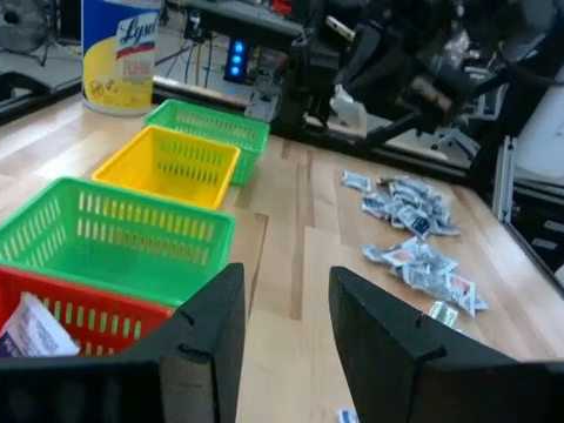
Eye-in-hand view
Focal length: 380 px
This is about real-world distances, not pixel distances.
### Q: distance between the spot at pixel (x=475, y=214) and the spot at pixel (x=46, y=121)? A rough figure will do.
0.65 m.

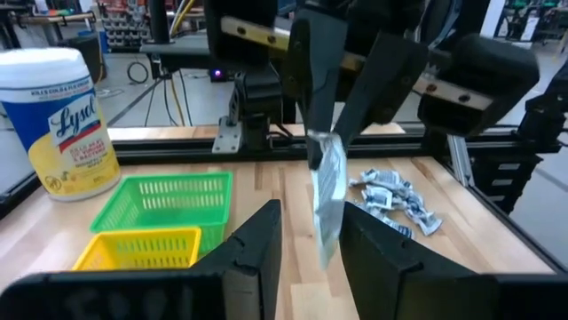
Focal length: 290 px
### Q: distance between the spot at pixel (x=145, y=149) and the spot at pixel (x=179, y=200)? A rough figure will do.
0.21 m.

